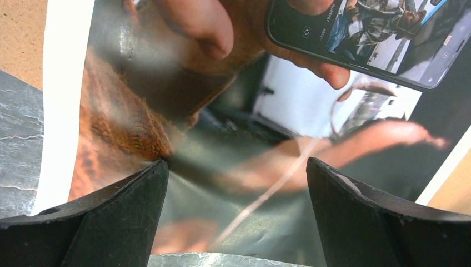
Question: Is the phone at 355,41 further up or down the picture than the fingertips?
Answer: Up.

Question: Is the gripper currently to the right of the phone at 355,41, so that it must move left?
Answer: No.

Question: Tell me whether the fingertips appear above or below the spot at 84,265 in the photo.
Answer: Above.

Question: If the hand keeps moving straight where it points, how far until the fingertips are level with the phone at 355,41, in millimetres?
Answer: 47

